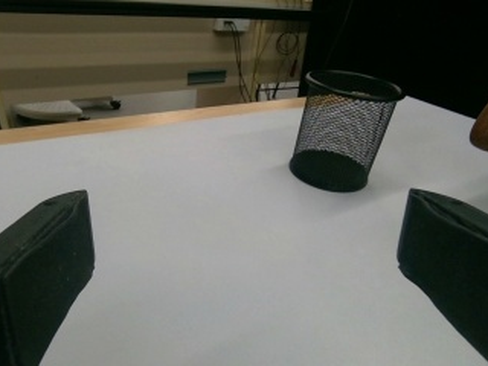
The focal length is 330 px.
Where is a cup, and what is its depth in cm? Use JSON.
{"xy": [351, 101], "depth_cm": 28.2}
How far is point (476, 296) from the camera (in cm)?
7.1
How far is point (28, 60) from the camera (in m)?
1.21
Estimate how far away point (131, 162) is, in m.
0.35
